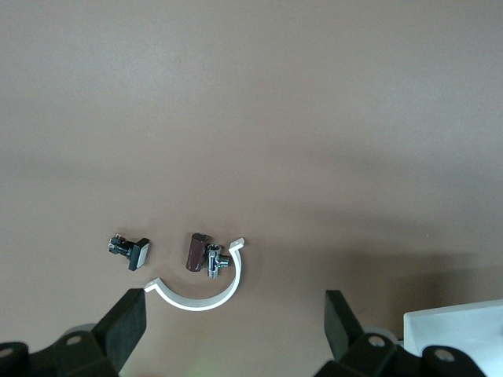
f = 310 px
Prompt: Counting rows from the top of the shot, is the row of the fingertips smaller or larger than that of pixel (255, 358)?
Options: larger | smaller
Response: smaller

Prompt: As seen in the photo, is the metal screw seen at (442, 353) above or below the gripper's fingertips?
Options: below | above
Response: below

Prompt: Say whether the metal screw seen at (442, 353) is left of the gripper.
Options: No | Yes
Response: No

